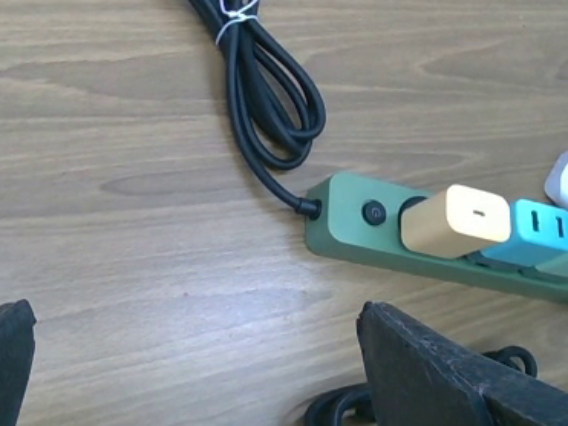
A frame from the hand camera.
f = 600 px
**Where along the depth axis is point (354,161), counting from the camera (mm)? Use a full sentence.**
The depth of point (354,161) is 407 mm.

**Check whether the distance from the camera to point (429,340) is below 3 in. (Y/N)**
N

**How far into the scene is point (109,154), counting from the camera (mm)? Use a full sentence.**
The distance between the lens and point (109,154) is 336 mm.

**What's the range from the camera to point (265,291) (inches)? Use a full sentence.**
Point (265,291) lies at roughly 13.9 in from the camera.

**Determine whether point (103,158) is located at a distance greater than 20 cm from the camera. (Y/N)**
Y

